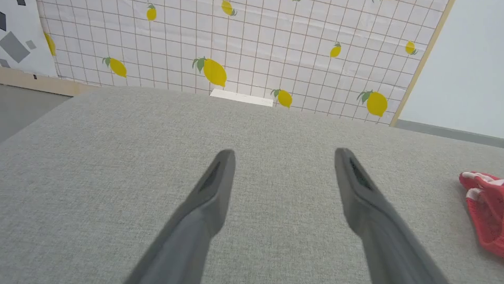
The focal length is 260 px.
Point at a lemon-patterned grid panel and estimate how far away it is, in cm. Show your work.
Position in the image: (233, 28)
Edges: (54, 42), (434, 42)
Apparent size = 434 - 54 = 380 px
Actual size ≈ 125.4 cm
Distance = focal length · actual size / apparent size = 260 · 125.4 / 380 = 85.8 cm
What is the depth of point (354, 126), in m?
0.408
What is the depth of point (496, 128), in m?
1.133
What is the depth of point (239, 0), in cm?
75.3
